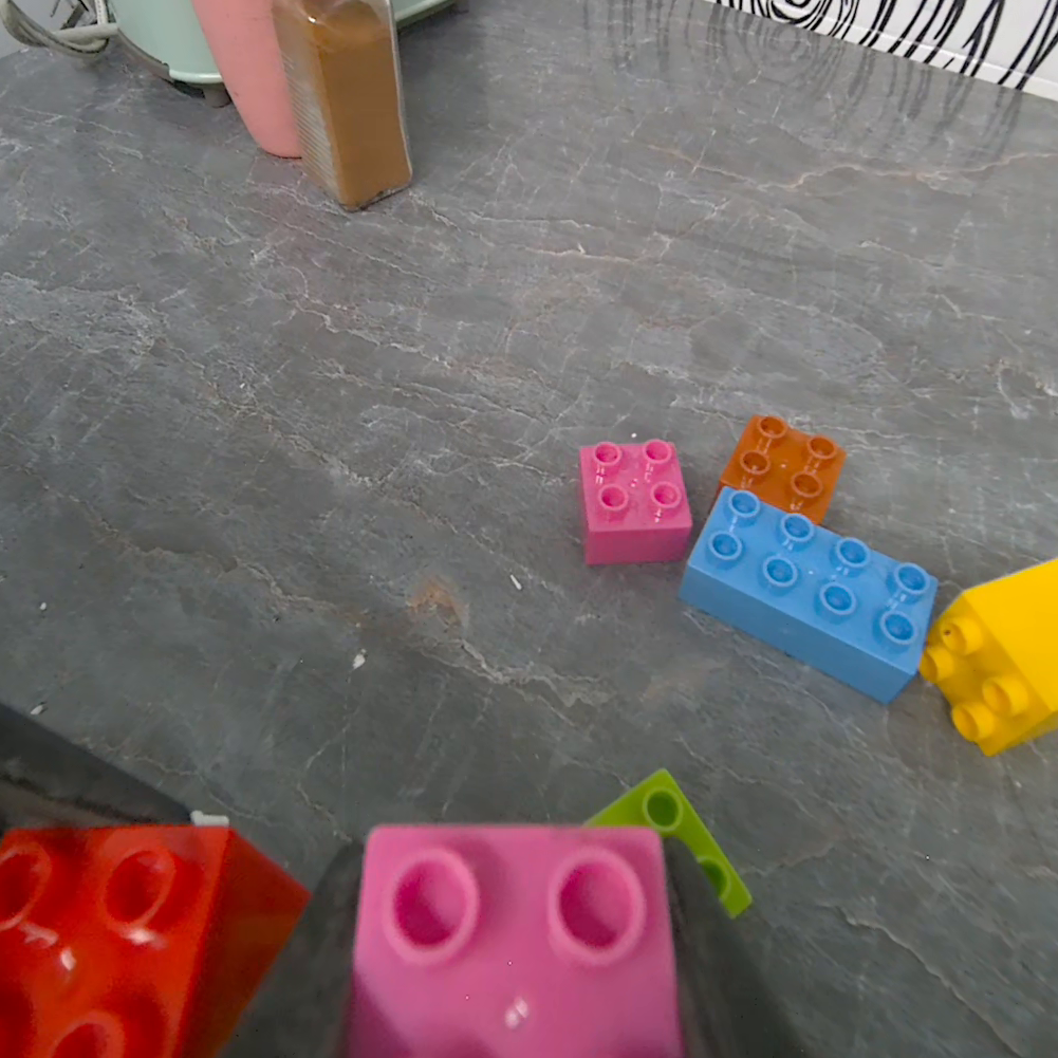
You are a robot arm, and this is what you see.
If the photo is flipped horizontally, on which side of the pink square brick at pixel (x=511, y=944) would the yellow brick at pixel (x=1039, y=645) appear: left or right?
Left.

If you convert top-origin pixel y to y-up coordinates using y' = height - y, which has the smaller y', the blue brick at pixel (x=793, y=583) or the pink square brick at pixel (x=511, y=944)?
The pink square brick.

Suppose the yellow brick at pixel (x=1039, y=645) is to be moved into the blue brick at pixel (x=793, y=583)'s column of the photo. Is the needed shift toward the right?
No.

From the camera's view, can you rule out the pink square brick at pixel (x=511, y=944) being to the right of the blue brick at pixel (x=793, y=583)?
Yes.

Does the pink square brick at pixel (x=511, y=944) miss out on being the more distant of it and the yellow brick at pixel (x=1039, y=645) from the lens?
Yes.

